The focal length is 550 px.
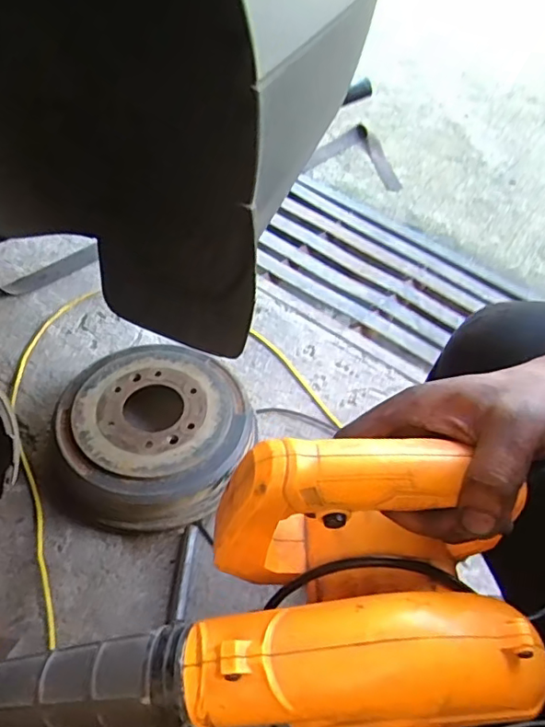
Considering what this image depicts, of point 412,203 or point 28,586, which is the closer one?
point 28,586

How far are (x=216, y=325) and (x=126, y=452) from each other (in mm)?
255

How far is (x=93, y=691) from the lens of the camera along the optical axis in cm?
27.5

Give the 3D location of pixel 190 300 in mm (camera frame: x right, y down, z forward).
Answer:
(-103, -79, 689)

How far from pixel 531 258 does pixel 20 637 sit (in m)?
1.460

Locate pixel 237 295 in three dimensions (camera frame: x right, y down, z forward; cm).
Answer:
(-4.2, -8.2, 66.6)

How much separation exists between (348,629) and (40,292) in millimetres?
1057

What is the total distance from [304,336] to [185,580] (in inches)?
21.22

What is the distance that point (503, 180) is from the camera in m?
1.818

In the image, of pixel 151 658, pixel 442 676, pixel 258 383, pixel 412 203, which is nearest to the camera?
pixel 442 676

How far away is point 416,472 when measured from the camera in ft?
0.861

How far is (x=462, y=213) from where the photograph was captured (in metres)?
1.642

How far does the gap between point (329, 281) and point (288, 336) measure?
0.833 ft

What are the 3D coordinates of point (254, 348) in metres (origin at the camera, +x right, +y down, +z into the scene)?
(-0.035, -0.030, 1.087)

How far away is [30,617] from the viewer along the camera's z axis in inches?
28.27

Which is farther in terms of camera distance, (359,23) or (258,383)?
(258,383)

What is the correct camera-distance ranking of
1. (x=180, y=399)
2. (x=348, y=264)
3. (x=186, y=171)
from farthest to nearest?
(x=348, y=264)
(x=180, y=399)
(x=186, y=171)

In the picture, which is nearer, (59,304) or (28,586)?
(28,586)

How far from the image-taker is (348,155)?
174.3cm

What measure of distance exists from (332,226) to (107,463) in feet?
3.002

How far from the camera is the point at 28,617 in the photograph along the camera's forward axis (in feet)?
2.356

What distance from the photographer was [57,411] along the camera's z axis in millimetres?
873

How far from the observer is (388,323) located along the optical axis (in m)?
1.189
